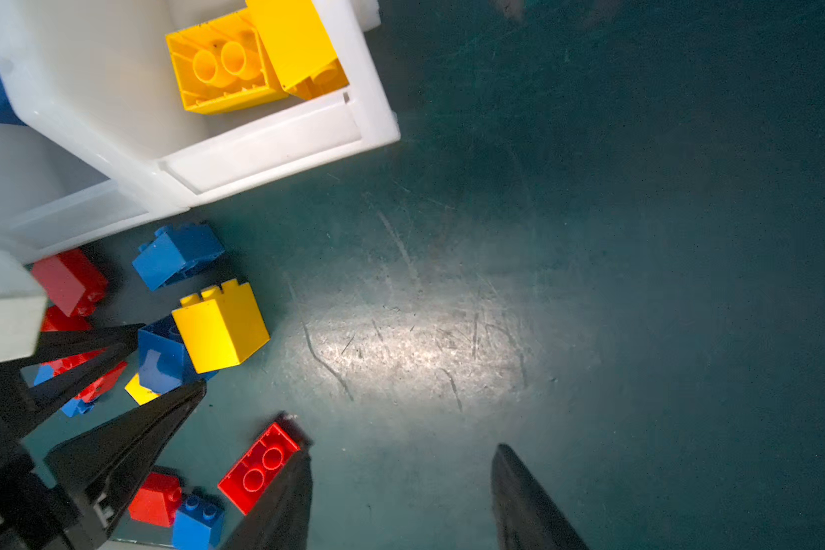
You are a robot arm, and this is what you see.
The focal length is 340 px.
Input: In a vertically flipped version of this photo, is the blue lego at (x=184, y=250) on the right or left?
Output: left
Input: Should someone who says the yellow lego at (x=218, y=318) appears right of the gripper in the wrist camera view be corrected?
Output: yes
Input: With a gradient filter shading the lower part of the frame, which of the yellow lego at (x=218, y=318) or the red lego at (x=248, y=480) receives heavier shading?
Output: the red lego
